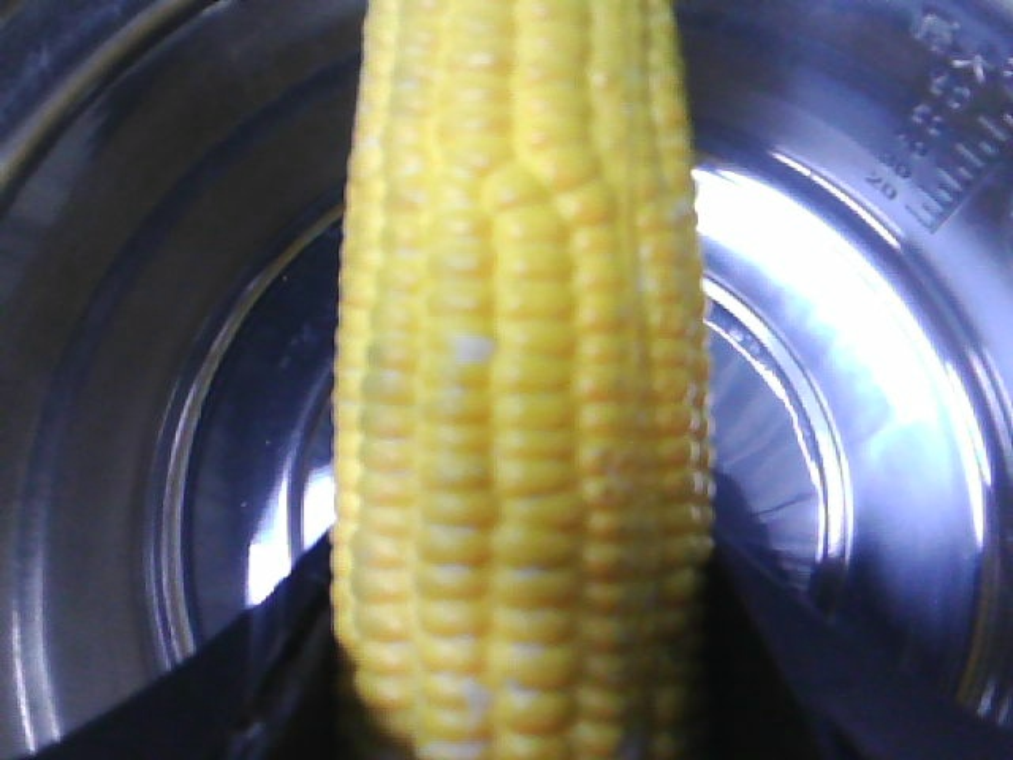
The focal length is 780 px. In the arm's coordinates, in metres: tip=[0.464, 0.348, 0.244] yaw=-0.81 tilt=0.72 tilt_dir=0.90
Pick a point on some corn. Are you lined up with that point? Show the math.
Corn: at (523, 545)
Spot straight below the gripper: (521, 575)
Gap right in the image ≈ 0.005 m
Gap up in the image ≈ -0.001 m
Image right, in the arm's axes = (cos(yaw), sin(yaw)) = (cos(-0.81), sin(-0.81)) = (0.689, -0.724)
Image up, in the arm's axes = (-sin(yaw), cos(yaw)) = (0.724, 0.689)
Move = gap right × image right + gap up × image up = 0.005 × (0.689, -0.724) + (-0.001) × (0.724, 0.689) = (0.003, -0.004) m
New position = tip + move = (0.464, 0.348) + (0.003, -0.004) = (0.467, 0.344) m
Distance to move = √(0.003² + (-0.004)²) = 0.005 m
Lined up (within 0.02 m)? 0.005 < 0.02, so yes
